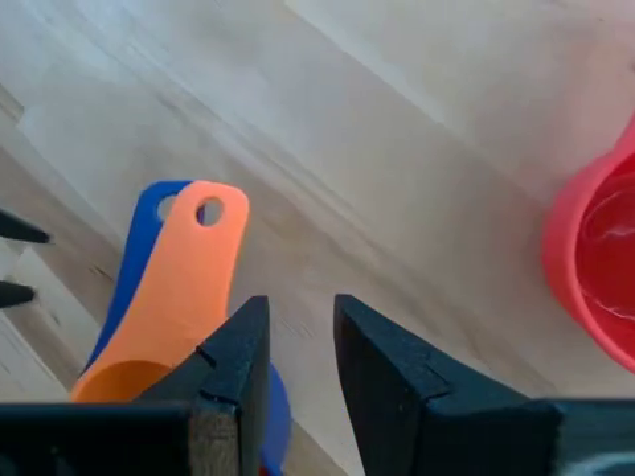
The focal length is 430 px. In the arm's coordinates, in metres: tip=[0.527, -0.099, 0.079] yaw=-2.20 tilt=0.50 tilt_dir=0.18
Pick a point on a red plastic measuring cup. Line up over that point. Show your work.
Red plastic measuring cup: at (610, 246)
Where the gripper would land: (357, 280)
Gap right in the picture ≈ 0.088 m
Gap up in the picture ≈ 0.016 m
Picture right, in the arm's axes = (cos(yaw), sin(yaw)) = (cos(-2.20), sin(-2.20)) = (-0.589, -0.808)
Picture up, in the arm's axes = (-sin(yaw), cos(yaw)) = (0.808, -0.589)
Move = gap right · picture right + gap up · picture up = 0.088 · (-0.589, -0.808) + 0.016 · (0.808, -0.589) = (-0.039, -0.081) m
New position = tip + move = (0.527, -0.099) + (-0.039, -0.081) = (0.488, -0.180) m
Distance to move = √((-0.039)² + (-0.081)²) = 0.090 m
Lined up before moving (within 0.02 m)? 0.090 ≥ 0.02, so no
